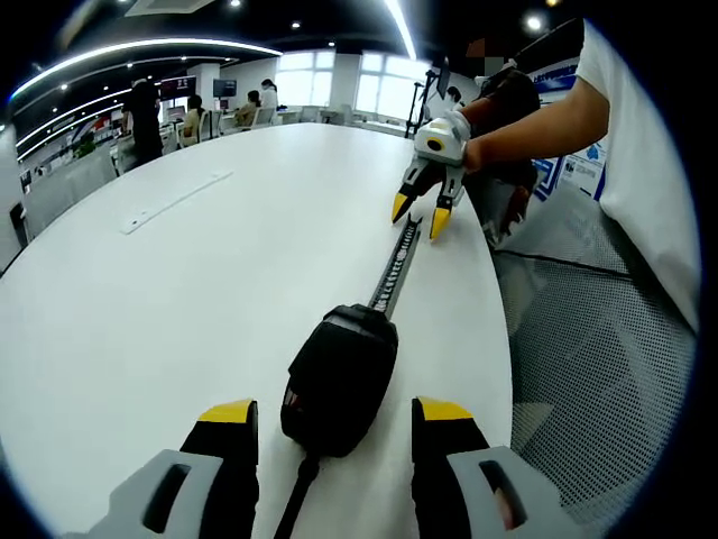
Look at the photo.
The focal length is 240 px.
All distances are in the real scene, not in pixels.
Can you estimate how far the spot at column 330, row 189 is from the spot at column 232, row 266?
About 26.4cm.
Can you estimate how far the spot at column 264, row 135 is from the spot at column 305, row 304?
About 102.7cm.
Can you estimate how far the spot at column 466, row 354 is from the spot at column 343, row 238?
About 20.6cm.
How far into the scene is the spot at column 232, row 266, counting from the camera?
About 24.9cm.
How far back from the lens is the spot at column 264, row 135?
About 88.8cm.
What's the distance from my viewpoint to the spot at column 343, row 238?
About 31.1cm.
